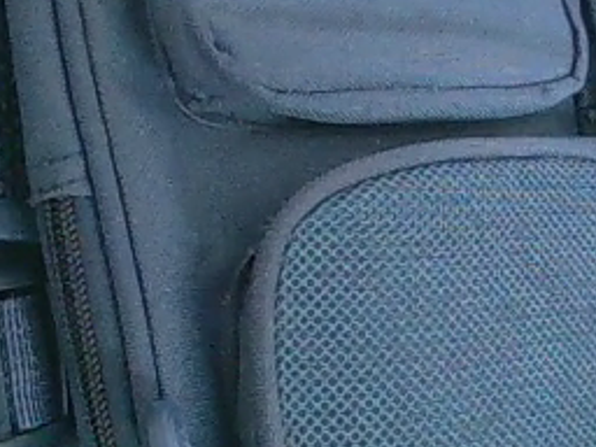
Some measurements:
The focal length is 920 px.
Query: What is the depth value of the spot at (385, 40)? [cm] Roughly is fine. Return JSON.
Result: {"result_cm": 20}
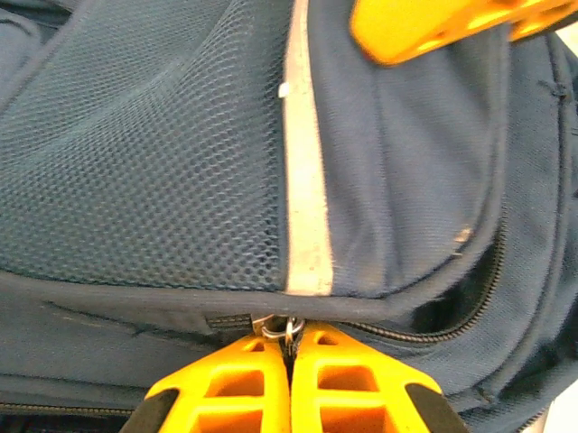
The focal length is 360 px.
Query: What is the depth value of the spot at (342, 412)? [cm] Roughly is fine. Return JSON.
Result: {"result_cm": 6}
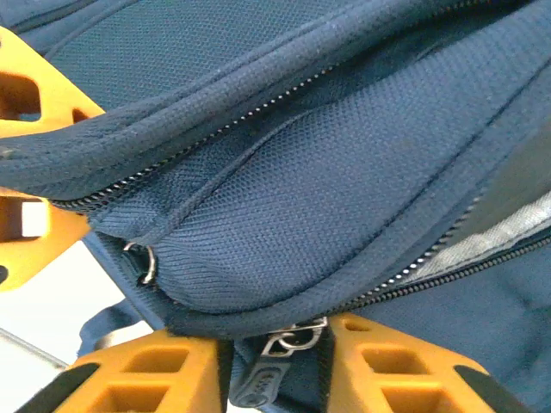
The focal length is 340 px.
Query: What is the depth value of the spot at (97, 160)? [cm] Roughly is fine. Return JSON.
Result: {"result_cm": 6}
